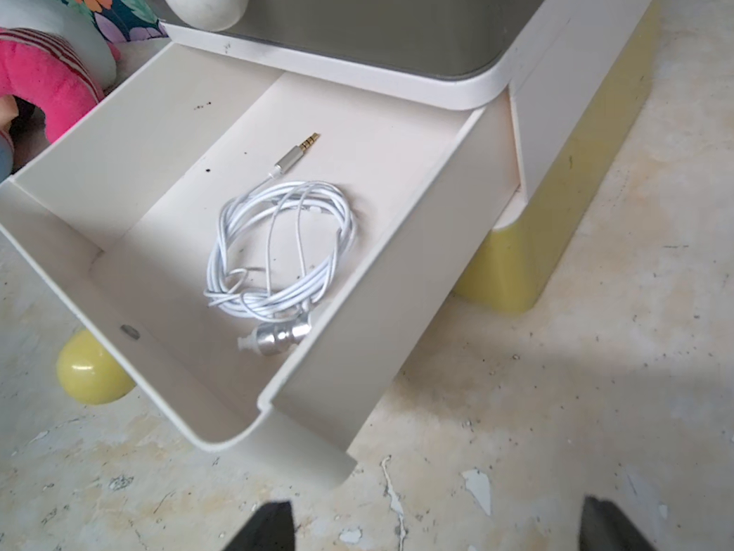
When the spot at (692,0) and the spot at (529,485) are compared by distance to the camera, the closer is the spot at (529,485).
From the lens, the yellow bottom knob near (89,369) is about 0.183m away.
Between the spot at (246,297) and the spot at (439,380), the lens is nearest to the spot at (246,297).
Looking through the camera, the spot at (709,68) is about 0.299m away.
